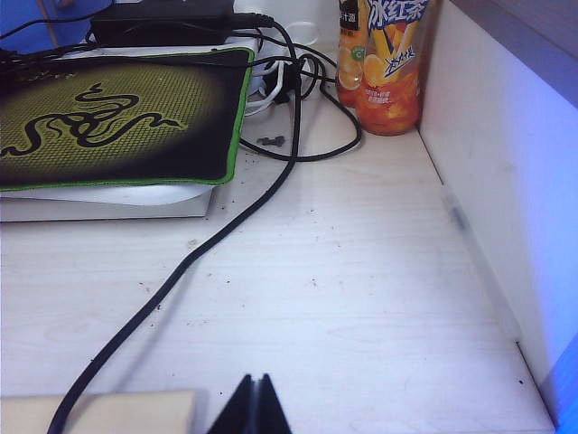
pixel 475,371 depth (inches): 9.0
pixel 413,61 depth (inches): 15.3
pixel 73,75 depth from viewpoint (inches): 16.7
